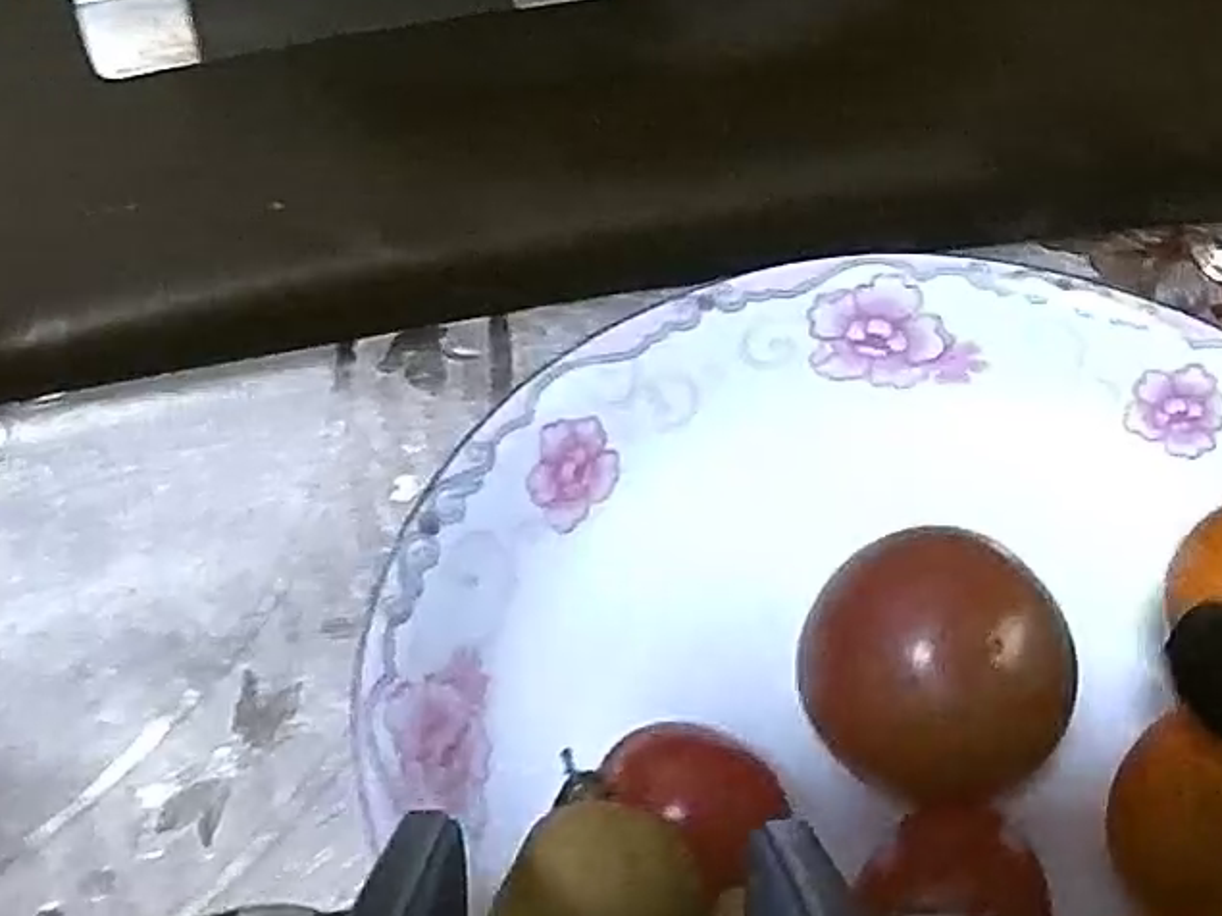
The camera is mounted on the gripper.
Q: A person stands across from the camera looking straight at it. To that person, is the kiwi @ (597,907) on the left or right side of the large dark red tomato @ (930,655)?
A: right
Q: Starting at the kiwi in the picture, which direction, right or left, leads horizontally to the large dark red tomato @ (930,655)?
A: right
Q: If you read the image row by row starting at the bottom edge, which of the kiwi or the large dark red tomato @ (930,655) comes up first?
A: the kiwi
